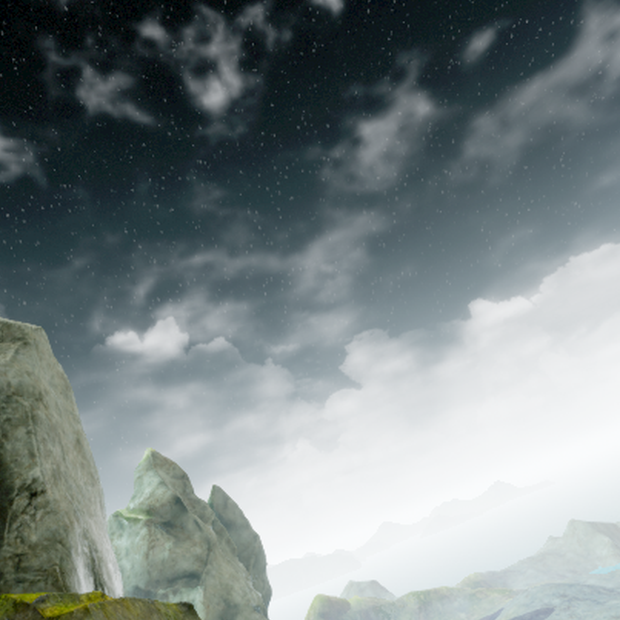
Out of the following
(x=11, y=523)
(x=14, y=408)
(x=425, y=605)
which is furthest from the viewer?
(x=425, y=605)

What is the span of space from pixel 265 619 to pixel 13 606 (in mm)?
51750

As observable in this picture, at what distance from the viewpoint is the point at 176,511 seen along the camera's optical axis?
189ft

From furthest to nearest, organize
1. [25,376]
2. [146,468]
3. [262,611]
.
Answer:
[146,468] → [262,611] → [25,376]

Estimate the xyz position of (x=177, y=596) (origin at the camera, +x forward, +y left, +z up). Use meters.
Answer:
(51.60, 12.95, -28.25)

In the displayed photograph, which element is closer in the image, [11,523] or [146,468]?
[11,523]

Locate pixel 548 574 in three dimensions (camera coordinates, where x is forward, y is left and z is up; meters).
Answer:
(77.35, -37.24, -40.76)

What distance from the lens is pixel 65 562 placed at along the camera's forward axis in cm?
1128

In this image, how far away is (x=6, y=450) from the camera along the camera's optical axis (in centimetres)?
1164

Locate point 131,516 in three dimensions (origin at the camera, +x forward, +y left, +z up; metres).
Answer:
(57.69, 19.73, -22.83)

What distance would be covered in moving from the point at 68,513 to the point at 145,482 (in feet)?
172

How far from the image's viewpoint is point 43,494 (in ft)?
38.7

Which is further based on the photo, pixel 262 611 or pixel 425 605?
pixel 425 605

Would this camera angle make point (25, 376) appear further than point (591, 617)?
No

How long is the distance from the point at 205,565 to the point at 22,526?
158 ft

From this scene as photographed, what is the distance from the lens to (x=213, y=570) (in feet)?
176

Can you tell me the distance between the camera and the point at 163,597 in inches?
2040

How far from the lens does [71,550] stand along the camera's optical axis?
11.8 m

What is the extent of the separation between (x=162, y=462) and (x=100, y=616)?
195ft

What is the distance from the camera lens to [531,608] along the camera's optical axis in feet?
178

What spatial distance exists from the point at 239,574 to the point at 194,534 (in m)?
6.50

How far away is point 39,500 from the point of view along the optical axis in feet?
38.3

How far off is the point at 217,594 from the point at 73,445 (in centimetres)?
4395
